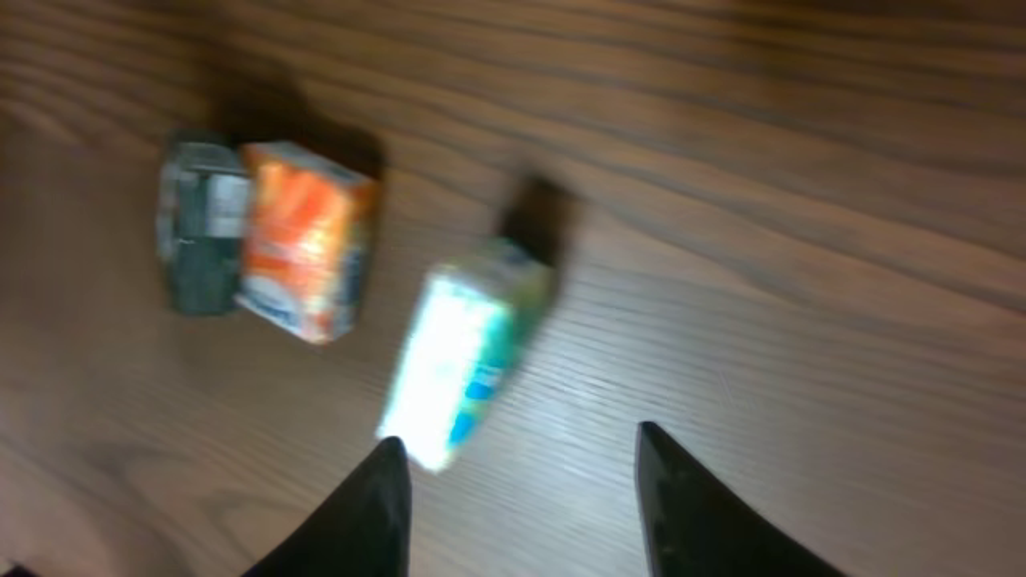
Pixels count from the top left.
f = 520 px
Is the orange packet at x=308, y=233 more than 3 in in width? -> No.
